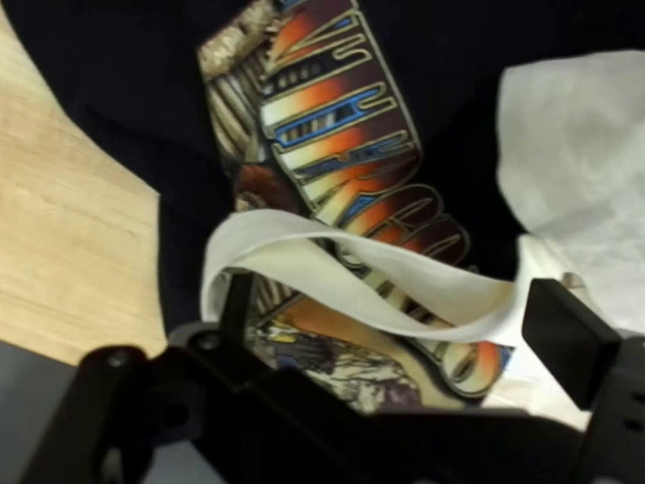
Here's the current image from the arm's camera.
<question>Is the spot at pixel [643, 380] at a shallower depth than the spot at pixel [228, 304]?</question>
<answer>yes</answer>
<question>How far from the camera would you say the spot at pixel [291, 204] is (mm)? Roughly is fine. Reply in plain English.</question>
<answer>The camera is 206mm from the spot at pixel [291, 204].</answer>
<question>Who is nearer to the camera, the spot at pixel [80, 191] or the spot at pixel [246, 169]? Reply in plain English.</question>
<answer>The spot at pixel [246, 169] is in front.</answer>
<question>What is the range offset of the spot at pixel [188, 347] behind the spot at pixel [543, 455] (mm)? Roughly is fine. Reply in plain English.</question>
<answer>Approximately 26mm.</answer>
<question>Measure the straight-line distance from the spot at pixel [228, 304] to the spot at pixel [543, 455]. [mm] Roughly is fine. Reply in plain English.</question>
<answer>It comes to 83mm.</answer>
